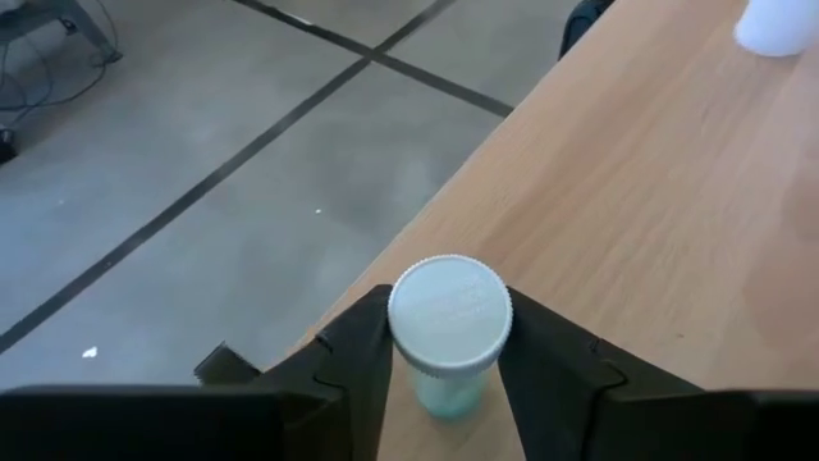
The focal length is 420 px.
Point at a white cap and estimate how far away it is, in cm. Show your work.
Position in the image: (451, 301)
Endpoints: (388, 316), (512, 316)
Span in the image = 512 - 388 = 124 px
Actual span ≈ 2.6 cm
Distance = focal length × actual span / span in the image = 420 × 2.6 / 124 = 8.8 cm
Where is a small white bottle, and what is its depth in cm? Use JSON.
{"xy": [777, 26], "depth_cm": 19.5}
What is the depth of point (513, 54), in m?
1.795
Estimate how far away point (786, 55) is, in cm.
20.1
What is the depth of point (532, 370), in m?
0.079
